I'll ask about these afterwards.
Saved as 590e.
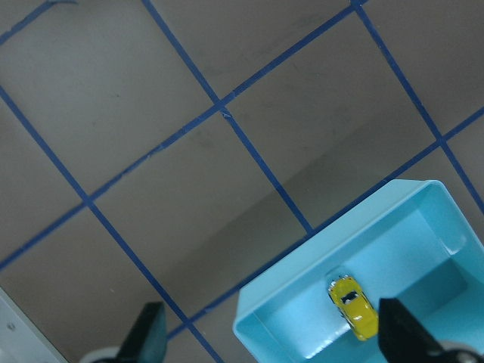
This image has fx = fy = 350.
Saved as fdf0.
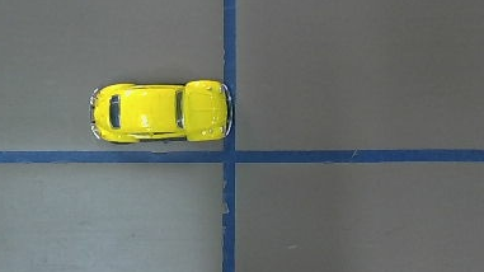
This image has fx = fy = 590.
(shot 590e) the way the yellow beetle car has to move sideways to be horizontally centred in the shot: left.
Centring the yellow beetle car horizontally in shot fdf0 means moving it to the right.
